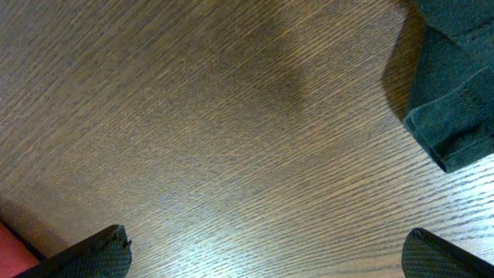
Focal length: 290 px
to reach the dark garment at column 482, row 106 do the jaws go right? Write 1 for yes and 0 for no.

1

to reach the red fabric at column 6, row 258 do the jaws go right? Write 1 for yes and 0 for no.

0

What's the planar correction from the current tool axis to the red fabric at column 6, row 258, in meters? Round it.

You'd move 0.19 m to the left and 0.10 m down.

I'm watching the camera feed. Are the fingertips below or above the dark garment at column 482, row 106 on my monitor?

The fingertips appear below the dark garment at column 482, row 106 in the picture.

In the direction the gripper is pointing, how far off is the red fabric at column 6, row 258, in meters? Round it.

About 0.09 m.

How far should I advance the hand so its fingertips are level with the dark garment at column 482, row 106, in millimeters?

46 mm ahead.

